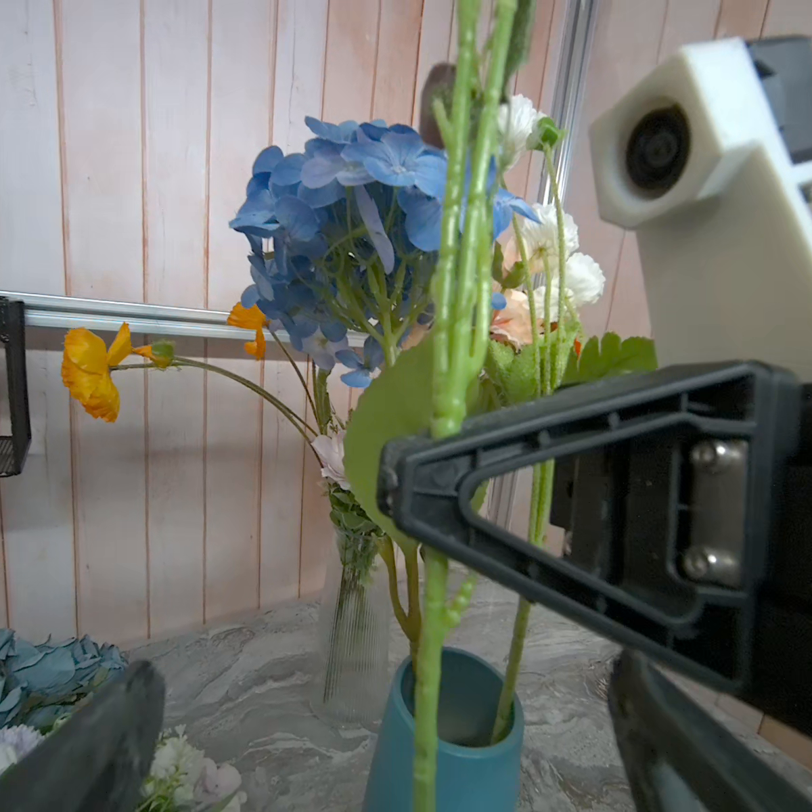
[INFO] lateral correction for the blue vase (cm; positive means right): 4.8
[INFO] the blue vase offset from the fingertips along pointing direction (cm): 6.1
